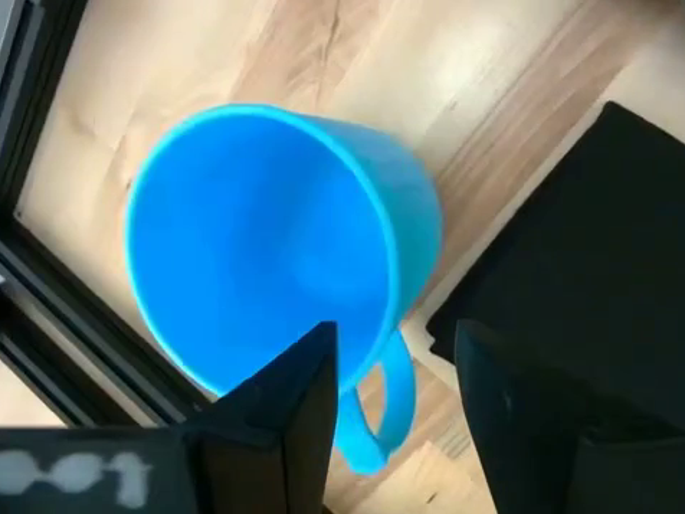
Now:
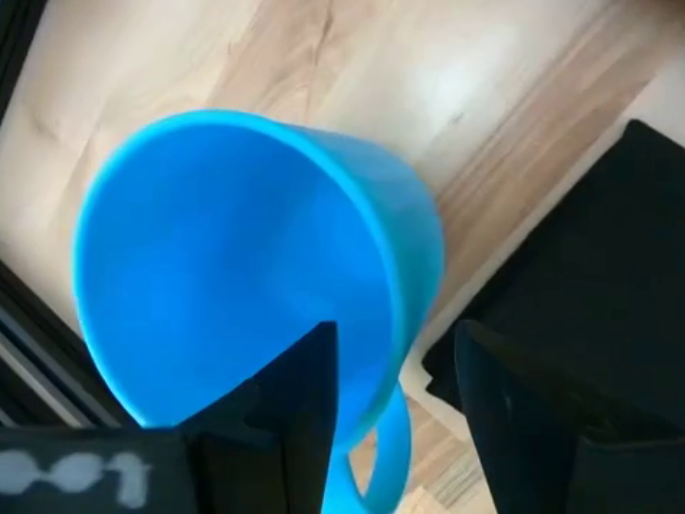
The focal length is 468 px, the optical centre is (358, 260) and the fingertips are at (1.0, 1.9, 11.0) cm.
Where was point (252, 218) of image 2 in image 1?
[272, 199]
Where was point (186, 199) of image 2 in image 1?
[215, 182]
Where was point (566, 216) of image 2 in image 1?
[551, 192]
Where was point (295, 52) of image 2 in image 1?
[307, 50]
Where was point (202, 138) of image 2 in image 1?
[229, 129]
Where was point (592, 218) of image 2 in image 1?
[574, 191]
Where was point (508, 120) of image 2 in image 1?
[498, 106]
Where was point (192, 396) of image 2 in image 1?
[233, 360]
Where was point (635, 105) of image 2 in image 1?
[611, 89]
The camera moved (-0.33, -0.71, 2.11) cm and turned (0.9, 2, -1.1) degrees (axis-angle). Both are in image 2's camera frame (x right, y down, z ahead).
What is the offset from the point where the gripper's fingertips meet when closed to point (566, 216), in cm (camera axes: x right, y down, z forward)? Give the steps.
In image 1: (551, 192)
Lens distortion: small
Corrected for the turn = (551, 192) rotated by (-0.9, -2, 1.1) degrees = (533, 204)
Shift in x = 533 - 566 = -33 px
Pixels from centre = 533 - 358 = 175 px
Depth = (focal length * move right - pixels from centre * move ahead) / shift = (468 * (-0.33) - 175 * 2.11) / (-33) = (-154.44 - 369.25) / (-33) = -523.69 / (-33) = 15.9 cm
Right of the camera = (x - centre x) * depth / focal length = (566 - 358) * 15.9 / 468 = 7.1 cm
Down from the camera = (y - centre y) * depth / focal length = (216 - 260) * 15.9 / 468 = -1.5 cm
Offset = (right, down, depth) - fingertips = (7.1, -1.5, 15.9) - (1.0, 1.9, 11.0) = (6.1, -3.4, 4.9) cm
Between the fingers? no
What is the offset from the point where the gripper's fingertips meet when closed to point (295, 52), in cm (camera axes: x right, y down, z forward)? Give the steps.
In image 1: (307, 50)
Lens distortion: small
Corrected for the turn = (307, 50) rotated by (-0.9, -2, 1.1) degrees = (295, 57)
Shift in y = 57 - 52 = 5 px, too small to triangulate
Depth ≈ 17.9 cm
Right of the camera = (x - centre x) * depth / focal length = (295 - 358) * 17.9 / 468 = -2.4 cm
Down from the camera = (y - centre y) * depth / focal length = (52 - 260) * 17.9 / 468 = -8.0 cm
Offset = (right, down, depth) - fingertips = (-2.4, -8.0, 17.9) - (1.0, 1.9, 11.0) = (-3.4, -9.9, 6.9) cm
Between the fingers? no
